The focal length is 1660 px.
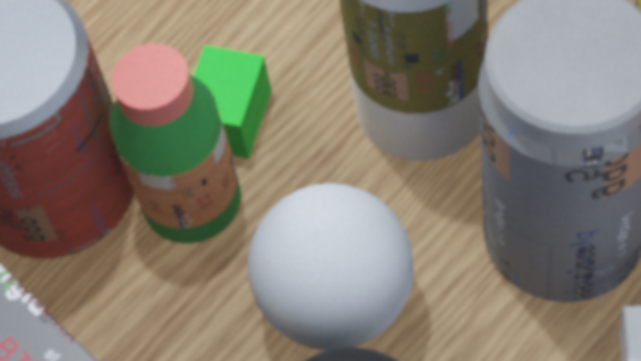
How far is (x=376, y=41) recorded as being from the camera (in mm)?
654

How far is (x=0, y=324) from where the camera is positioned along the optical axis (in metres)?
0.498

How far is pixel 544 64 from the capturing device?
583 mm

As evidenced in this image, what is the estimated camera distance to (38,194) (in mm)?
671

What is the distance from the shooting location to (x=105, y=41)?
30.60 inches

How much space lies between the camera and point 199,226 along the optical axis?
27.93 inches

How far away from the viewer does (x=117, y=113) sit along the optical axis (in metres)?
0.661
